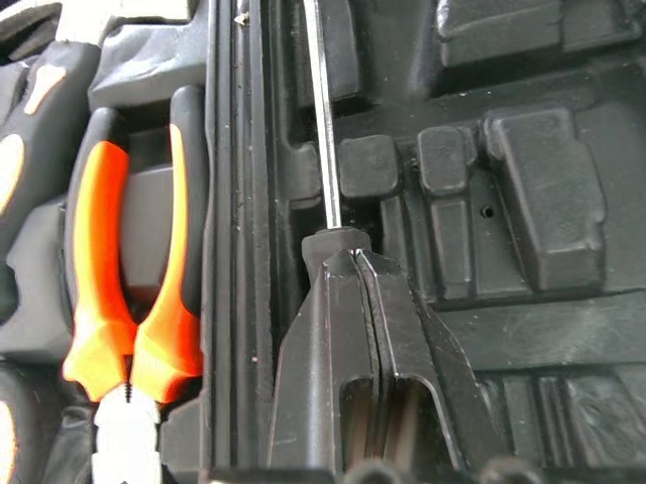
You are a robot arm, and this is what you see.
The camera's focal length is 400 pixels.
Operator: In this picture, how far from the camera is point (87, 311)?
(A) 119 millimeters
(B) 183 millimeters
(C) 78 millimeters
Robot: A
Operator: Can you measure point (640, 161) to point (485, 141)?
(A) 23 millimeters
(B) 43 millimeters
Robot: B
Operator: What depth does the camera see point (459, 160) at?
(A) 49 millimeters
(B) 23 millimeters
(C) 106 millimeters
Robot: C
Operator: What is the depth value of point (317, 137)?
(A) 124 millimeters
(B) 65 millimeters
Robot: A
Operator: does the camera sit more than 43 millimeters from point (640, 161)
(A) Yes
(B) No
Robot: A
